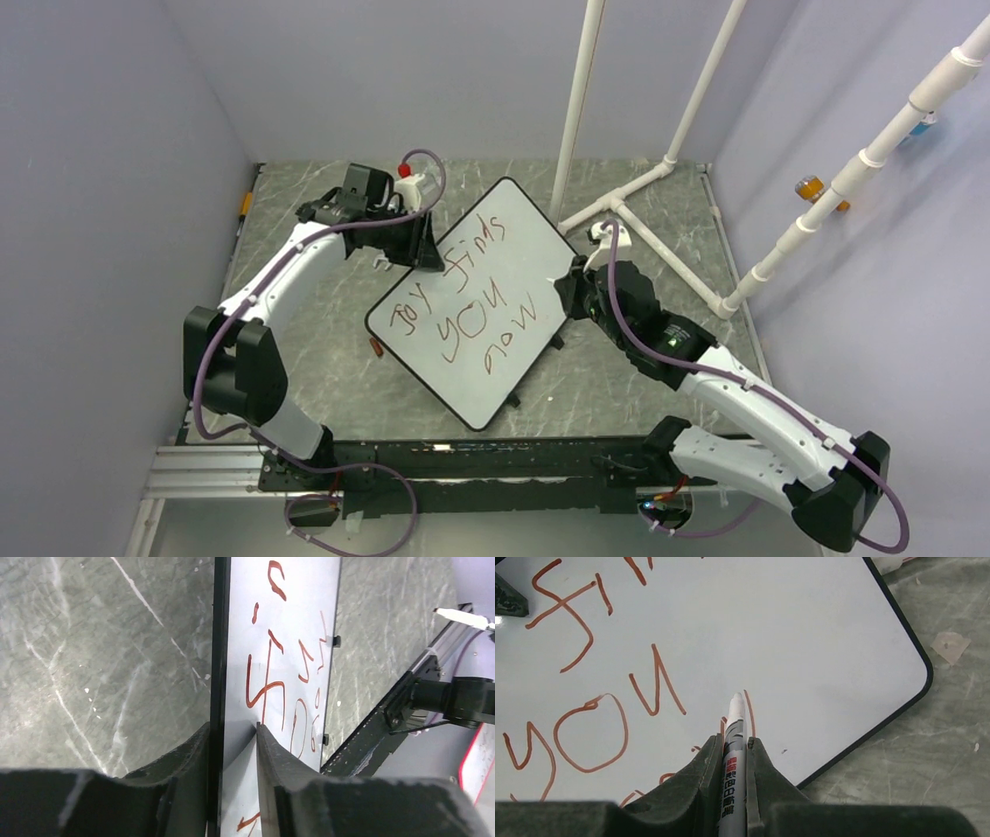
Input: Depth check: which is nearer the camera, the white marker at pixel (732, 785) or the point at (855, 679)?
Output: white marker at pixel (732, 785)
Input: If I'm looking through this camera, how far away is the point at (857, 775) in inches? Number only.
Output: 13.1
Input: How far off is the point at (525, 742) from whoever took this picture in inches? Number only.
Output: 11.0
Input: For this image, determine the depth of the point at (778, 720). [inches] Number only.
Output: 11.8
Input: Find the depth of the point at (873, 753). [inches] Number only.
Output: 13.2
